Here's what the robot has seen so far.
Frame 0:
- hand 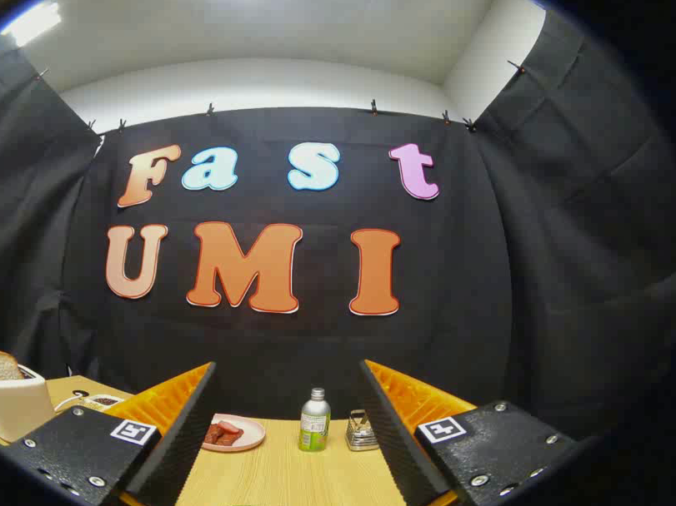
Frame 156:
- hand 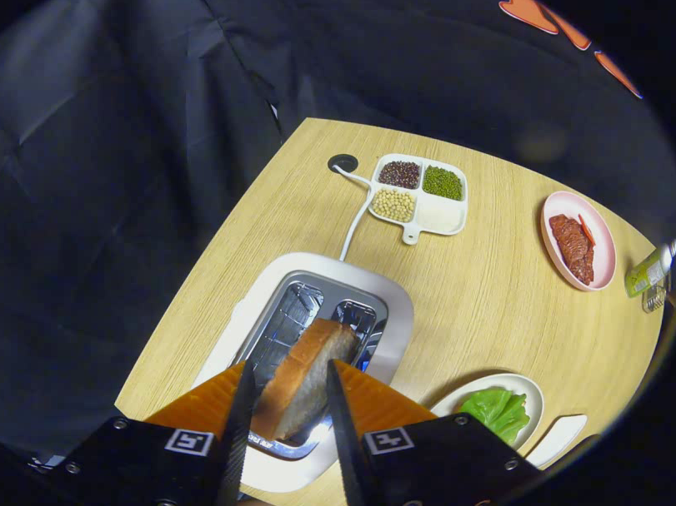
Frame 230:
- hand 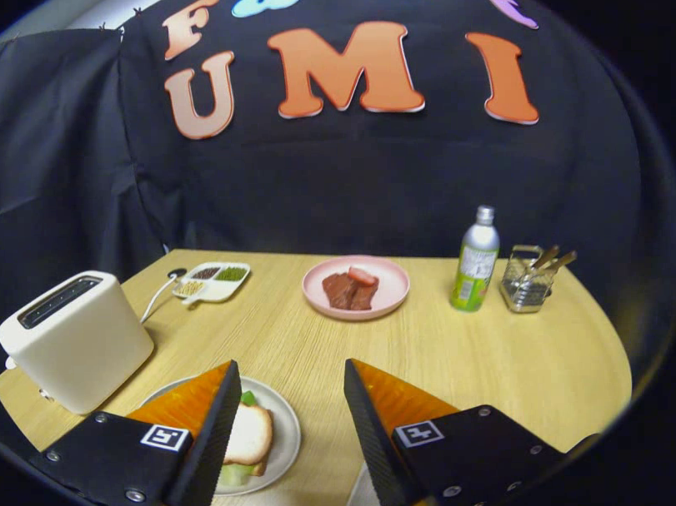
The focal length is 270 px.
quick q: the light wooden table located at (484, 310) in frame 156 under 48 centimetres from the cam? Yes.
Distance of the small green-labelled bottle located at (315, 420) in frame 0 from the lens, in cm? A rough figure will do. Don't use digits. Forty-two centimetres.
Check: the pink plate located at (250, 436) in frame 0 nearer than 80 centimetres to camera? Yes.
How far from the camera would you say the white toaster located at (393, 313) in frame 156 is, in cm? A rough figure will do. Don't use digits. Eighteen centimetres.
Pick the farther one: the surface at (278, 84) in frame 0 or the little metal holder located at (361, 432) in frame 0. The surface at (278, 84) in frame 0.
